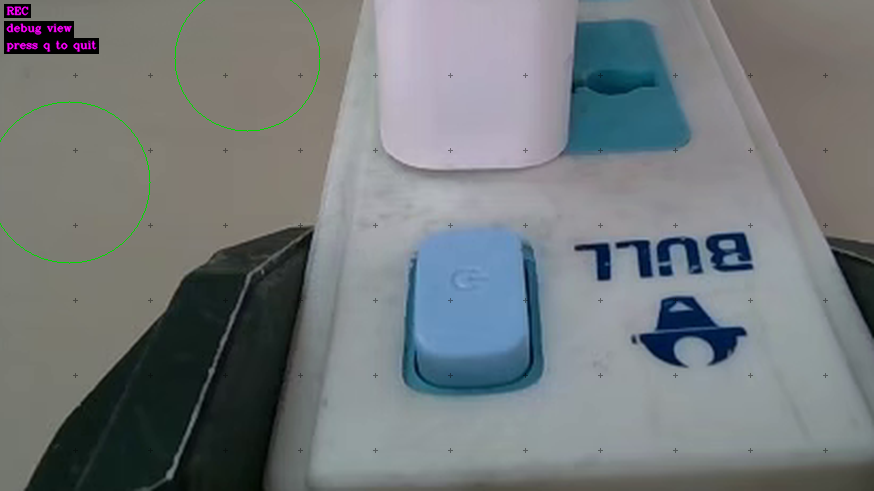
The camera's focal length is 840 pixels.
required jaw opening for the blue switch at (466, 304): 1.2 centimetres
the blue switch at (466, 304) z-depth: 7.7 centimetres
